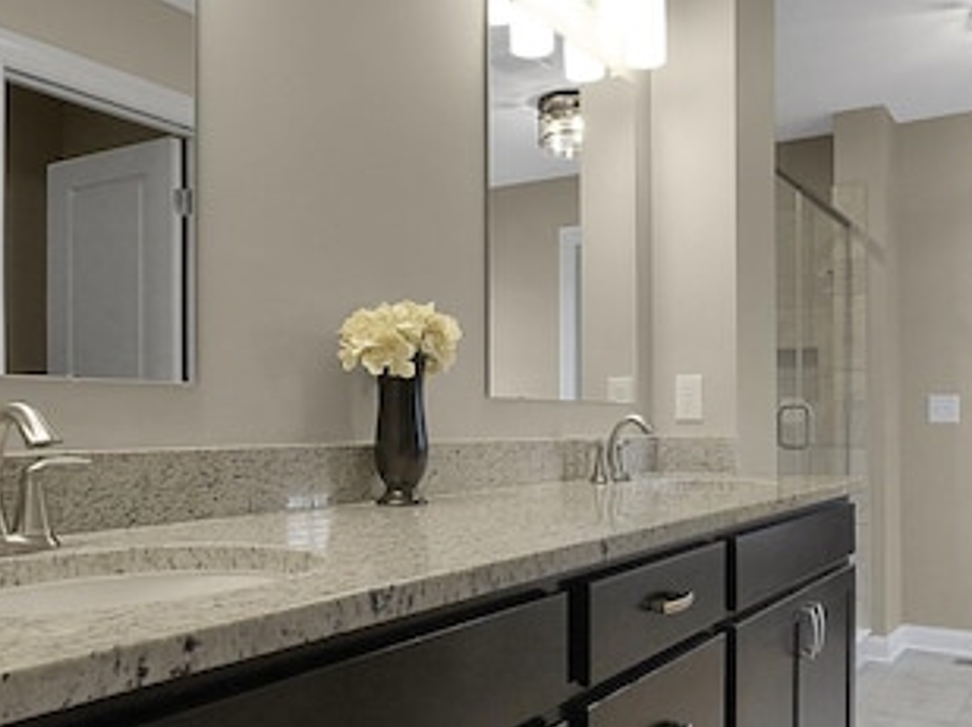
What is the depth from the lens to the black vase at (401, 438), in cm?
154.2
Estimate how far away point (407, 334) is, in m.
1.50
